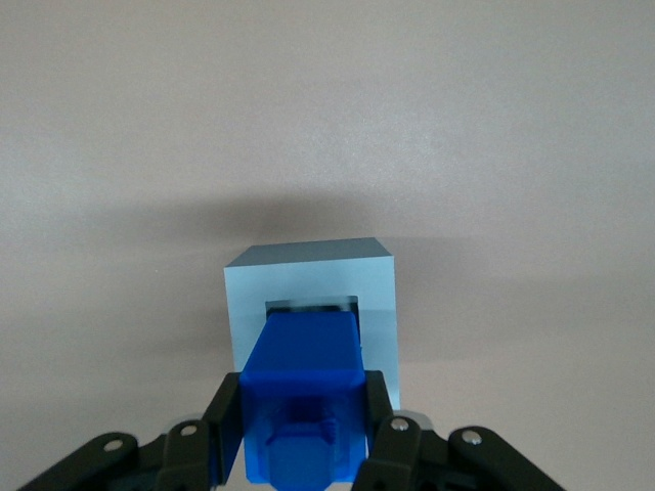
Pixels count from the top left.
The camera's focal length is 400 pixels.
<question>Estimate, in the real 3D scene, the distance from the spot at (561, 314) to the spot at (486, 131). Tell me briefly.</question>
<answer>The distance from the spot at (561, 314) to the spot at (486, 131) is 15.0 cm.</answer>
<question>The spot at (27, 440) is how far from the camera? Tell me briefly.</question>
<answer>The camera sees the spot at (27, 440) at a depth of 30.4 cm.</answer>
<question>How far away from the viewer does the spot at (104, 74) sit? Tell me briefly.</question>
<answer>The spot at (104, 74) is at a depth of 26.8 cm.</answer>
